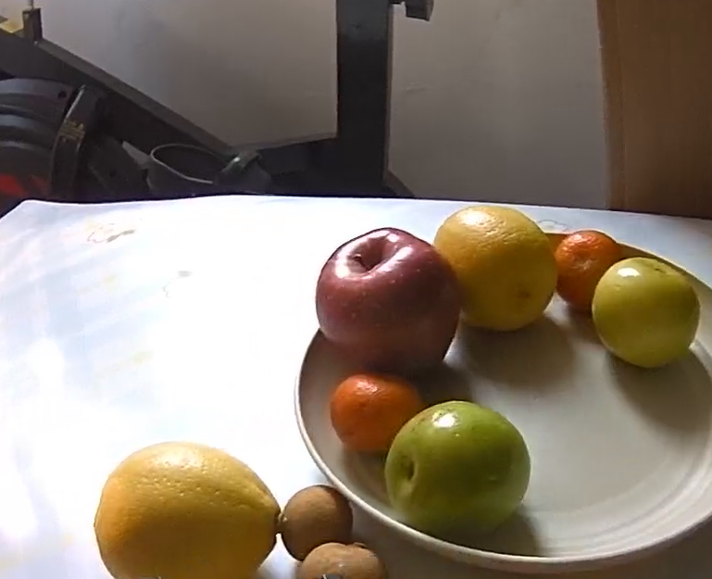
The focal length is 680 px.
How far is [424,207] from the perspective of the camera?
1.502 feet

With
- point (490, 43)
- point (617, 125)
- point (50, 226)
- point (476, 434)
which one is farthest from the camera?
point (490, 43)

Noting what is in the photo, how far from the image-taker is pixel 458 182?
1140mm

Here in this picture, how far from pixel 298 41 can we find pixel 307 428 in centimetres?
94.4

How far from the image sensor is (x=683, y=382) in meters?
0.269

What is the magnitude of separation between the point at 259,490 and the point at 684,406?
173mm

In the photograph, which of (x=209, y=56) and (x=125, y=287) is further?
(x=209, y=56)

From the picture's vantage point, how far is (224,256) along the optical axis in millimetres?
442

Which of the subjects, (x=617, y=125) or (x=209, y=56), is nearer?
(x=617, y=125)

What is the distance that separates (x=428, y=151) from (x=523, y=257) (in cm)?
86.2

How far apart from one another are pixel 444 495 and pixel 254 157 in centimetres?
56.3

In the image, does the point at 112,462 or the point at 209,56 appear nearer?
the point at 112,462

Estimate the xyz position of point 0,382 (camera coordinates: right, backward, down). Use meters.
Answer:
(-0.207, -0.365, 0.049)

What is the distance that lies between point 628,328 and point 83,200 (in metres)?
0.877

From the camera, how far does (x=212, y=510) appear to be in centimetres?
20.3

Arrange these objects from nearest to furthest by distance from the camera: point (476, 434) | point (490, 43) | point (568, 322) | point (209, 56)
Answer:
1. point (476, 434)
2. point (568, 322)
3. point (490, 43)
4. point (209, 56)

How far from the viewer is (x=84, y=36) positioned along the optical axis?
115.8 cm

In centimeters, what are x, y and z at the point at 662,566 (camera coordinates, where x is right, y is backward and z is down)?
(10.8, -20.6, 8.7)

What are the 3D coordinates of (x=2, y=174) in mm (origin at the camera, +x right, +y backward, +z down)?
(-548, -993, -204)

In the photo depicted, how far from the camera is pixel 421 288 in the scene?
0.883 ft

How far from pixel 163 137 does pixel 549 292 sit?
0.724m

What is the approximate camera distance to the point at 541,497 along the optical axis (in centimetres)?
23.7

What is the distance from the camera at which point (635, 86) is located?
1.317 feet
